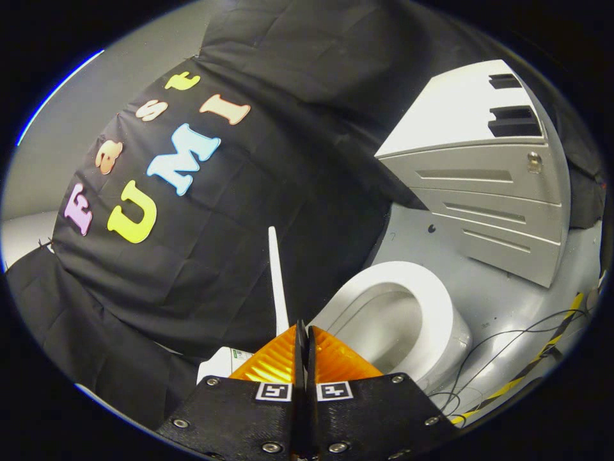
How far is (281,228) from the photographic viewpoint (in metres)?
1.018

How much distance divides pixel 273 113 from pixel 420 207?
3.298ft

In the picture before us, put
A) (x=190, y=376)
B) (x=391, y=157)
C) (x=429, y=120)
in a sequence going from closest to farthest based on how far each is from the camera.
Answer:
1. (x=429, y=120)
2. (x=391, y=157)
3. (x=190, y=376)

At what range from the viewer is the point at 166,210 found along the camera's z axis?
853 mm

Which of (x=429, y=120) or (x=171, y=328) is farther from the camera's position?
(x=171, y=328)

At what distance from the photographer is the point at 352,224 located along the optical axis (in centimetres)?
116.3

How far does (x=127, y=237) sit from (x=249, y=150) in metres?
0.831

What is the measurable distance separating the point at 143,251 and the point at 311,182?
0.968 metres

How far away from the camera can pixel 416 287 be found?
1.032ft

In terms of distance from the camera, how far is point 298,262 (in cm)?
104.8

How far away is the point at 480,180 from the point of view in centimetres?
23.7

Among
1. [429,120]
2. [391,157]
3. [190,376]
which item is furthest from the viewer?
[190,376]

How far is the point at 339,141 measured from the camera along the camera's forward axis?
105.5cm

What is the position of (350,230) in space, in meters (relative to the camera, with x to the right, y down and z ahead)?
(0.245, 0.001, 1.156)

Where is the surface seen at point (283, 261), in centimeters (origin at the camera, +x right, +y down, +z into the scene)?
(-11.6, 17.6, 102.2)

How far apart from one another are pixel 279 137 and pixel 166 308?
3.932 feet

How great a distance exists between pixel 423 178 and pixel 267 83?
3.312 ft

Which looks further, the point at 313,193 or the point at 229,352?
the point at 313,193

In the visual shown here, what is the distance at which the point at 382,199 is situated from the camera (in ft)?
4.128

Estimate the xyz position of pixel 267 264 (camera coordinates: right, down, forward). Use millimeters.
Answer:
(-196, 188, 1001)

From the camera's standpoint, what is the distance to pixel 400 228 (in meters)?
1.090

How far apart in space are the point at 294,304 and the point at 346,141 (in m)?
1.049

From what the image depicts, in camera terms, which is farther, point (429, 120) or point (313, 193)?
point (313, 193)
